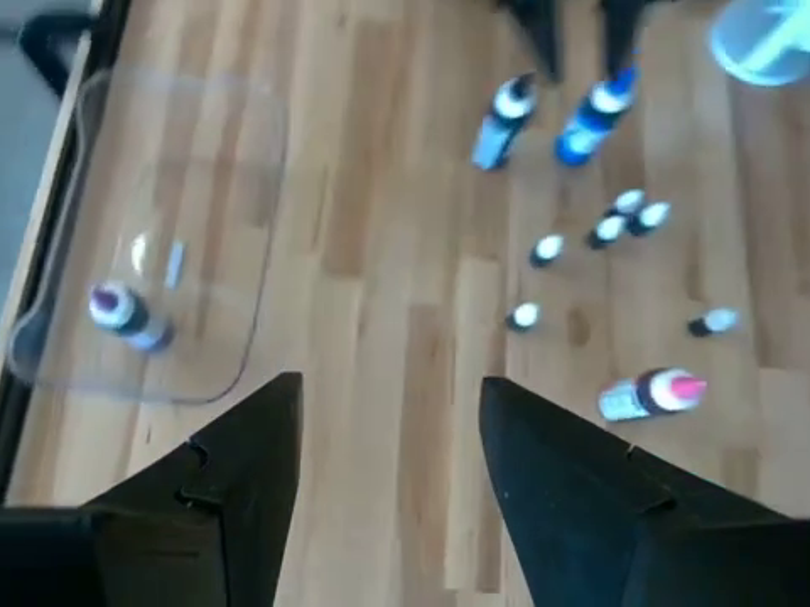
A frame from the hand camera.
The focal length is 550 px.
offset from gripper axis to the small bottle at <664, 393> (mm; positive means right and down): [+207, +130]
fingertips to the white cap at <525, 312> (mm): 372
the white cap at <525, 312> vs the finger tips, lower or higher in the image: higher
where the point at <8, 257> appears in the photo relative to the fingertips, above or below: above
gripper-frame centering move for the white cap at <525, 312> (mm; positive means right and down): [+134, +104]
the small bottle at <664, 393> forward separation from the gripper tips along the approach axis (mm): 241
